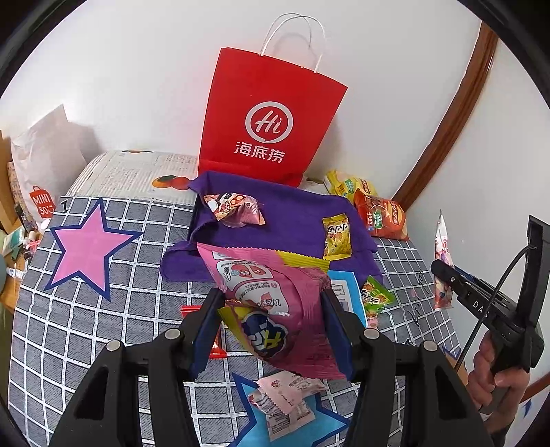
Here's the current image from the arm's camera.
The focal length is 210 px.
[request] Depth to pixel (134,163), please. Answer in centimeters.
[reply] 37.9
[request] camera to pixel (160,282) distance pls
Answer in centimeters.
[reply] 24.8
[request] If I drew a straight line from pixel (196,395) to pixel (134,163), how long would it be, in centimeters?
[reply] 45.5
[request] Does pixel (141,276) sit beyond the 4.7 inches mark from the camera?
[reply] yes
